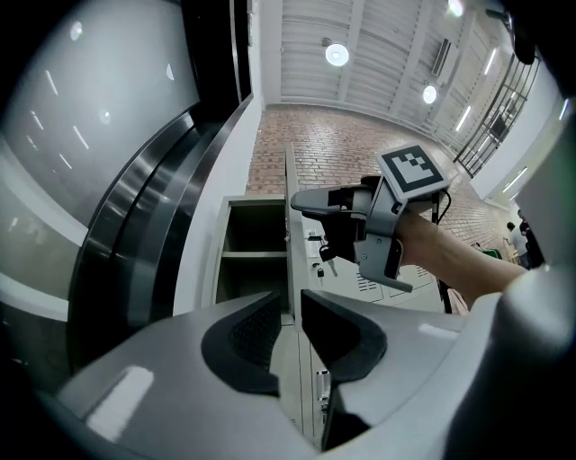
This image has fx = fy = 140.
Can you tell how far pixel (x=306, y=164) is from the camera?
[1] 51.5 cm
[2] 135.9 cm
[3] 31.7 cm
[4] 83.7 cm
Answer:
[2] 135.9 cm
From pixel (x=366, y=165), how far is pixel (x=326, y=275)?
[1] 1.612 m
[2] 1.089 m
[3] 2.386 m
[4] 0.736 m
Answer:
[1] 1.612 m
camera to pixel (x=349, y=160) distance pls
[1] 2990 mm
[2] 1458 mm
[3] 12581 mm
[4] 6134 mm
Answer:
[2] 1458 mm
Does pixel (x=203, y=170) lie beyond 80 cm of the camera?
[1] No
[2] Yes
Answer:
[1] No
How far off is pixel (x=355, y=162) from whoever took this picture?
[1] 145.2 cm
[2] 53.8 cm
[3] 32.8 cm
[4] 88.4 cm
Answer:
[1] 145.2 cm
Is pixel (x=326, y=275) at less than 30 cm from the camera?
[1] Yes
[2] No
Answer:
[2] No
